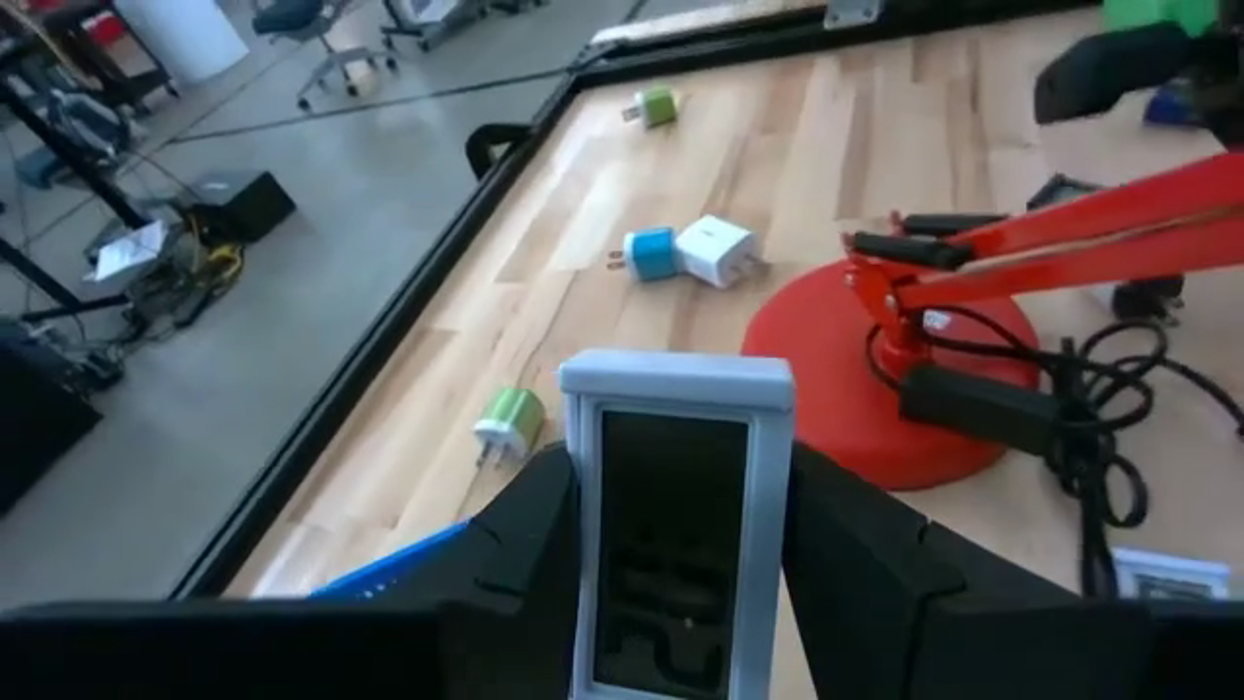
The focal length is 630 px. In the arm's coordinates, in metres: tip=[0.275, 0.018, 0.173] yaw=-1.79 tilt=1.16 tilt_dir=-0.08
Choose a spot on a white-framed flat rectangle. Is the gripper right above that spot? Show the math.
White-framed flat rectangle: at (673, 525)
Spot straight below the gripper: (686, 466)
Offset right in the picture ≈ -0.001 m
Offset up in the picture ≈ -0.016 m
Picture right, in the arm's axes = (cos(yaw), sin(yaw)) = (cos(-1.79), sin(-1.79)) = (-0.217, -0.976)
Picture up, in the arm's axes = (-sin(yaw), cos(yaw)) = (0.976, -0.217)
Move = offset right × picture right + offset up × picture up = -0.001 × (-0.217, -0.976) + (-0.016) × (0.976, -0.217) = (-0.015, 0.004) m
Goal = tip + move = (0.275, 0.018) + (-0.015, 0.004) = (0.260, 0.022) m
Distance to move = √((-0.015)² + 0.004²) = 0.016 m
Lined up (within 0.02 m)? 0.016 < 0.02, so yes
